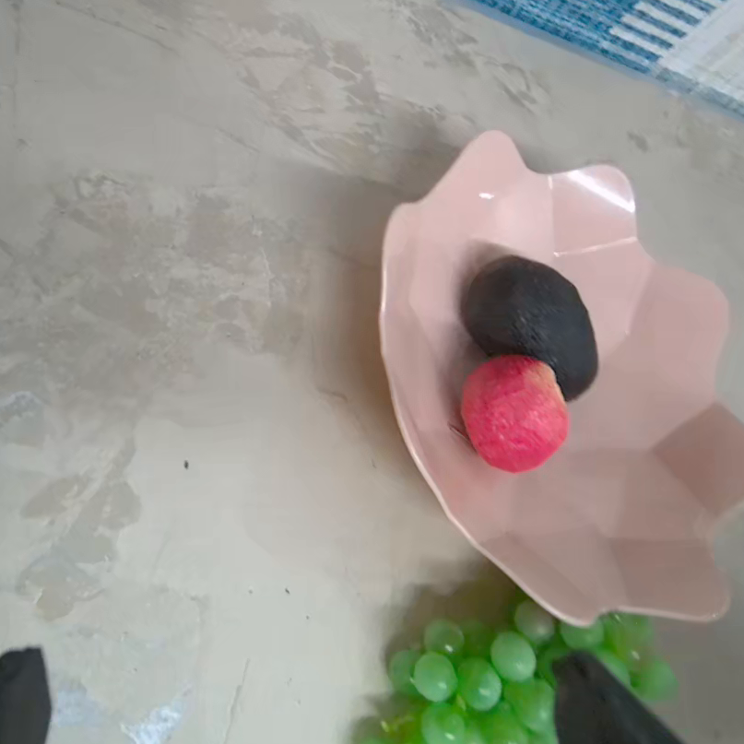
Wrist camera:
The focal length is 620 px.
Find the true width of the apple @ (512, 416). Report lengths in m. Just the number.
0.050
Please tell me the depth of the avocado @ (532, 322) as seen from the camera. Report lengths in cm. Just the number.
33.2
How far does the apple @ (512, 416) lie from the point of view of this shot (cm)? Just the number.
30.8
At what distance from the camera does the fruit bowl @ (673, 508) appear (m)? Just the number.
0.351
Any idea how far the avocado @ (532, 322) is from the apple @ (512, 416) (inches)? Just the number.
2.1
